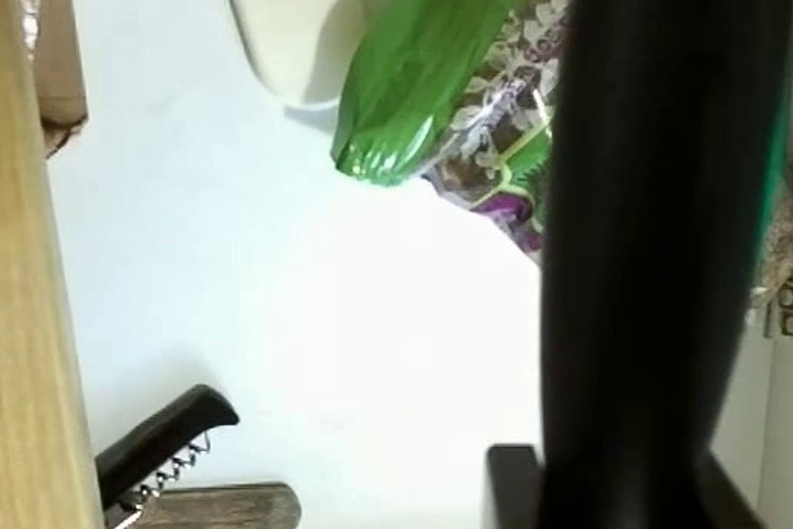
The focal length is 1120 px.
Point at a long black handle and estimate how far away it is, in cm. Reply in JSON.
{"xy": [668, 121], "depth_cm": 12.8}
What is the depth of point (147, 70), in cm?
44.2
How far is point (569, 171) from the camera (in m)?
0.137
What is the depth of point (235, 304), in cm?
48.8
